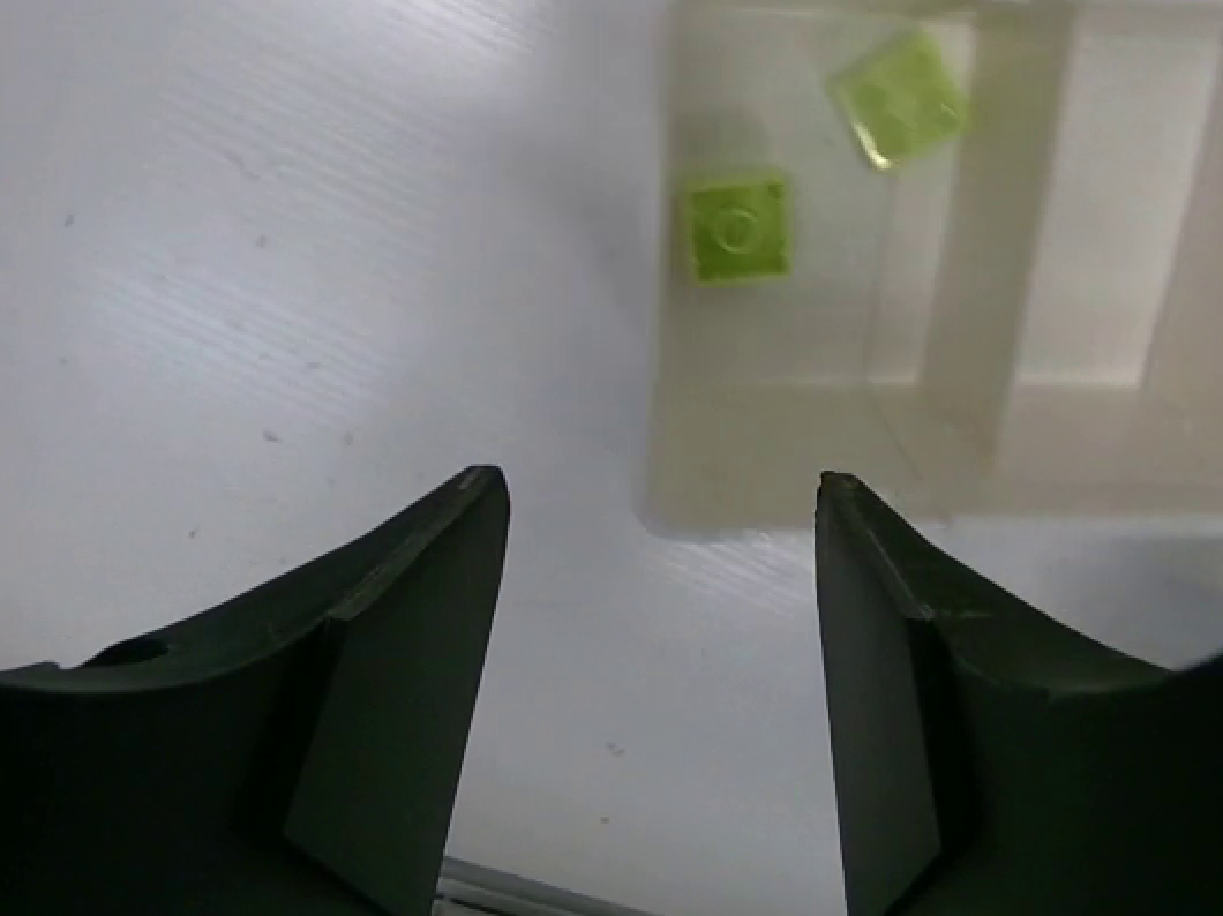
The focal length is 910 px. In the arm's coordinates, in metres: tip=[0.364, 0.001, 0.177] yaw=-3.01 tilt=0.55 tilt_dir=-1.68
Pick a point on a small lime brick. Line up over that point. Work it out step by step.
Small lime brick: at (901, 102)
Going straight down, the gripper lands at: (598, 269)
Offset right in the picture: about 0.090 m
Offset up in the picture: about 0.054 m
Picture right, in the arm's axes = (cos(yaw), sin(yaw)) = (cos(-3.01), sin(-3.01)) = (-0.991, -0.131)
Picture up, in the arm's axes = (-sin(yaw), cos(yaw)) = (0.131, -0.991)
Move = offset right * picture right + offset up * picture up = 0.090 * (-0.991, -0.131) + 0.054 * (0.131, -0.991) = (-0.082, -0.065) m
New position = tip + move = (0.364, 0.001) + (-0.082, -0.065) = (0.282, -0.064) m
Distance to move = sqrt((-0.082)^2 + (-0.065)^2) = 0.105 m
Lined up to begin with (within 0.02 m)? 0.105 >= 0.02, so no
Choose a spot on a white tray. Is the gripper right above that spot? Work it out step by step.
White tray: at (1131, 301)
Going straight down, the gripper lands at: (598, 269)
Offset right in the picture: about 0.190 m
Offset up in the picture: about -0.015 m
Picture right, in the arm's axes = (cos(yaw), sin(yaw)) = (cos(-3.01), sin(-3.01)) = (-0.991, -0.131)
Picture up, in the arm's axes = (-sin(yaw), cos(yaw)) = (0.131, -0.991)
Move = offset right * picture right + offset up * picture up = 0.190 * (-0.991, -0.131) + (-0.015) * (0.131, -0.991) = (-0.190, -0.010) m
New position = tip + move = (0.364, 0.001) + (-0.190, -0.010) = (0.174, -0.009) m
Distance to move = sqrt((-0.190)^2 + (-0.010)^2) = 0.190 m
Lined up (within 0.02 m)? 0.190 >= 0.02, so no
